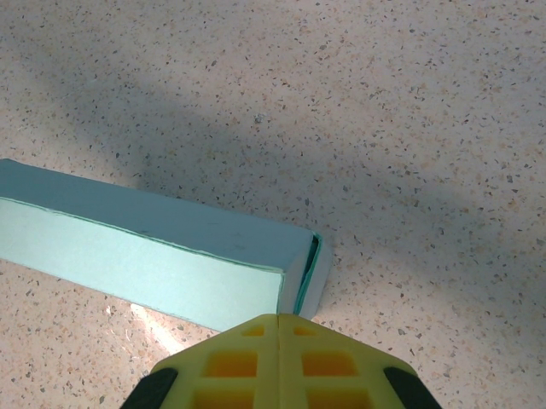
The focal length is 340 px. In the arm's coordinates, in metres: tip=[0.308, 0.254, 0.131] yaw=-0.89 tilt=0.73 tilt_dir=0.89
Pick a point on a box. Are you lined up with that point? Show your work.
Box: at (213, 267)
Where the gripper would land if lowered straight down: (314, 310)
Error right in the picture ≈ -0.024 m
Error up in the picture ≈ 0.020 m
Picture right, in the arm's axes = (cos(yaw), sin(yaw)) = (cos(-0.89), sin(-0.89)) = (0.629, -0.777)
Picture up, in the arm's axes = (-sin(yaw), cos(yaw)) = (0.777, 0.629)
Move = error right * picture right + error up * picture up = -0.024 * (0.629, -0.777) + 0.020 * (0.777, 0.629) = (0.000, 0.031) m
Goal = tip + move = (0.308, 0.254) + (0.000, 0.031) = (0.308, 0.285) m
Distance to move = sqrt(0.000^2 + 0.031^2) = 0.031 m
Lined up (within 0.02 m)? 0.031 >= 0.02, so no
